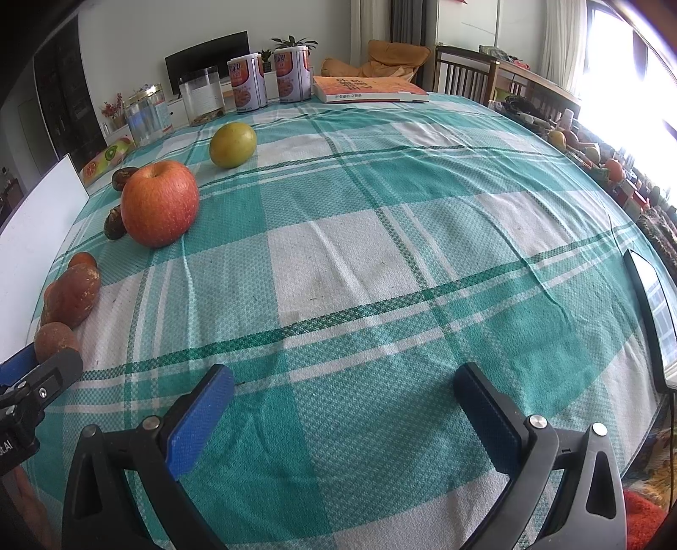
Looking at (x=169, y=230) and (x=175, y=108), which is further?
(x=175, y=108)

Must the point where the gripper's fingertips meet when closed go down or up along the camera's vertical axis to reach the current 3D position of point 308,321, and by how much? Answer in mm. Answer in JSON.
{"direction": "up", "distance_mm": 22}

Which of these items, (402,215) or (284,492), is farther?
(402,215)

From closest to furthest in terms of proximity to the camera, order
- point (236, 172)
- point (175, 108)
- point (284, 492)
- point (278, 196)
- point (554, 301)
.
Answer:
point (284, 492) < point (554, 301) < point (278, 196) < point (236, 172) < point (175, 108)

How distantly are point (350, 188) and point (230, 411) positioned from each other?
17.6 centimetres

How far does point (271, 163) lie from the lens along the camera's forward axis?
229mm

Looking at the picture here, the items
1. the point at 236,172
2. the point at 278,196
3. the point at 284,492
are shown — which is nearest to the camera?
the point at 284,492

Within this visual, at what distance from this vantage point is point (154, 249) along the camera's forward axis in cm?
16.5

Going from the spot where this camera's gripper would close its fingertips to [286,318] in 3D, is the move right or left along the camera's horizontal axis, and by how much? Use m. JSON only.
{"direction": "left", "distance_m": 0.029}

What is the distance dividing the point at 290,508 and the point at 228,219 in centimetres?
18.6

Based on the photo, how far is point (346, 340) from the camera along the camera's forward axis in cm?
12.1

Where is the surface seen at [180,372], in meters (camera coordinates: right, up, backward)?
(-0.082, -0.041, -0.109)

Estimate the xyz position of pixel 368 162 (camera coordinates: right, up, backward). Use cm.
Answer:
(2.5, 12.1, -22.3)

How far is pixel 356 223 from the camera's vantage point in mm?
170

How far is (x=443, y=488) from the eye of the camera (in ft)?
0.256

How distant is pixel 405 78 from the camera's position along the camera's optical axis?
4.098 ft

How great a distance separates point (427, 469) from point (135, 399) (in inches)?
5.79

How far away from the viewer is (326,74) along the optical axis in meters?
1.384

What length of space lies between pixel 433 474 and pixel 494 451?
0.101ft

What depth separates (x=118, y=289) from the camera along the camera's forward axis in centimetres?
14.3

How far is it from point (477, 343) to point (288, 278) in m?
0.107

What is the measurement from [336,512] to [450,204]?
0.207 meters

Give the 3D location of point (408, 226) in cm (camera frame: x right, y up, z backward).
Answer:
(4.5, 4.3, -16.7)

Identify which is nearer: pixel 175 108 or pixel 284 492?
pixel 284 492

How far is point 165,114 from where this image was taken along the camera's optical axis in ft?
1.091

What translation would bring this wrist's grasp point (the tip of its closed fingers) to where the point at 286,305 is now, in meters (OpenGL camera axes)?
(-0.030, 0.029, -0.004)

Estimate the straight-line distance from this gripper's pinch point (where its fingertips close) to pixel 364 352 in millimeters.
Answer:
17
